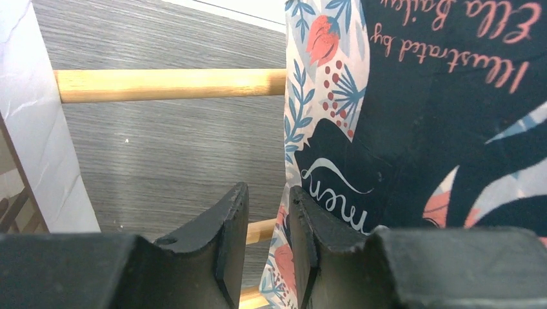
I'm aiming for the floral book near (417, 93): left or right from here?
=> right
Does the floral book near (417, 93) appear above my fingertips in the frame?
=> yes
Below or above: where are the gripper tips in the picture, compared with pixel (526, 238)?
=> above
